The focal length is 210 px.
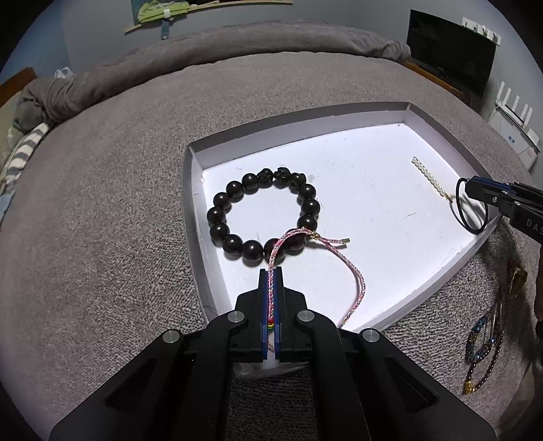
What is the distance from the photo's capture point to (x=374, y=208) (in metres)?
0.16

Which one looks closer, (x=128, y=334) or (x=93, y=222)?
(x=128, y=334)

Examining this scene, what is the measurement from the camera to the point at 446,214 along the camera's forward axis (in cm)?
14.9

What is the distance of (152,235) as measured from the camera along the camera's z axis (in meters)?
0.15

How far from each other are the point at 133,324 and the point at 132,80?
2.307ft

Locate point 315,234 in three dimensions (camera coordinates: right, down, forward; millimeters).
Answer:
(29, 7, 136)

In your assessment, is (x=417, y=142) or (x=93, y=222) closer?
(x=93, y=222)

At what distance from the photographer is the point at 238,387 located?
8.9 cm

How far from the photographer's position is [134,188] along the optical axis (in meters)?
0.19

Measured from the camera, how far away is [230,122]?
0.25 m

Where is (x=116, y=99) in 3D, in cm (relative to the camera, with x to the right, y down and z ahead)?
(-45.7, -36.7, 40.4)

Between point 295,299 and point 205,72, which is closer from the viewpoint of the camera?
point 295,299

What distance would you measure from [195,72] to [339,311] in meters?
0.61

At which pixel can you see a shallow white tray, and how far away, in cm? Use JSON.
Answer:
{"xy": [356, 190], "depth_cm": 16.9}

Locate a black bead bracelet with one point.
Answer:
(235, 189)

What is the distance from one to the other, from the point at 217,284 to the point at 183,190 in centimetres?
6.8

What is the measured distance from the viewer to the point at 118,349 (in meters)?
0.10

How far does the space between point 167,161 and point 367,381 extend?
249 millimetres

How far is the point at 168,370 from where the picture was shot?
45mm

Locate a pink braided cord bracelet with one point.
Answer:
[362, 286]
